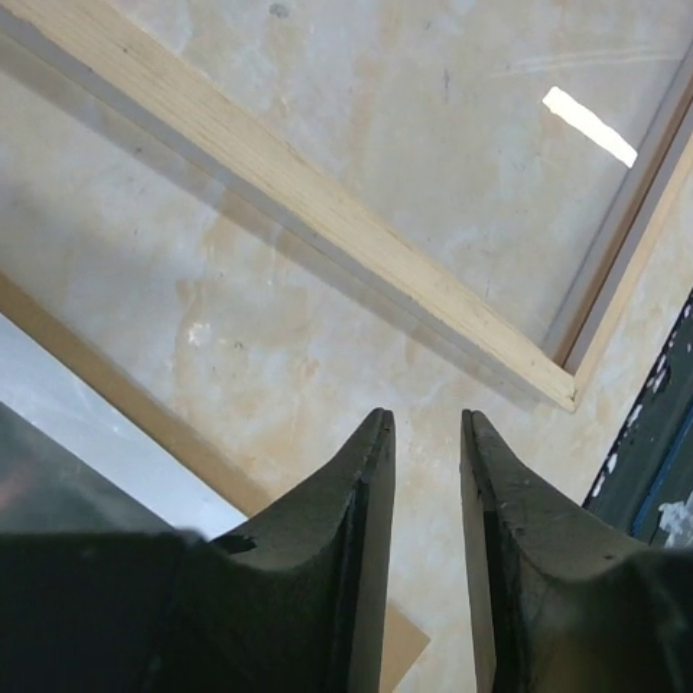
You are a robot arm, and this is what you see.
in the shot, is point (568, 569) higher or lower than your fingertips lower
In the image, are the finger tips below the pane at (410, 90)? yes
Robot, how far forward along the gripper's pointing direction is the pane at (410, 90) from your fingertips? 13.1 cm
